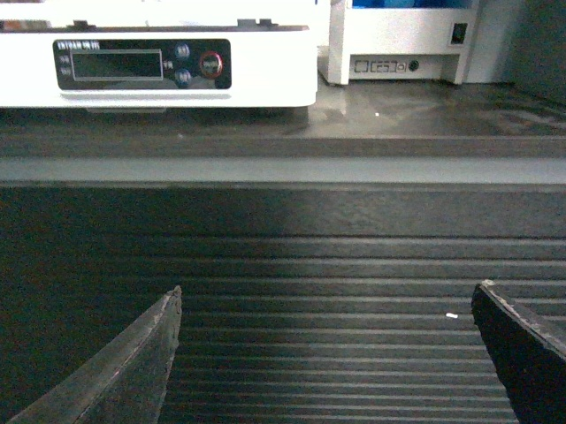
Q: Say the depth of the spot at [298, 378]. (Unit: cm) A rough figure will do.
A: 41
Q: distance camera the spot at [466, 178]
(Unit: cm) A rough figure will do.
A: 29
Q: What is the depth value of the spot at [297, 148]? (Unit: cm) A rough figure will do.
A: 28
Q: distance from camera to the spot at [101, 181]? (Unit: cm) A rough figure will do.
A: 29
Q: Estimate the camera's range to the spot at [203, 239]. (Unit: cm) A rough figure will do.
A: 32
Q: Estimate the distance that separates the spot at [499, 215] and the spot at [101, 181]. (Unit: cm) A rough figure will do.
A: 33
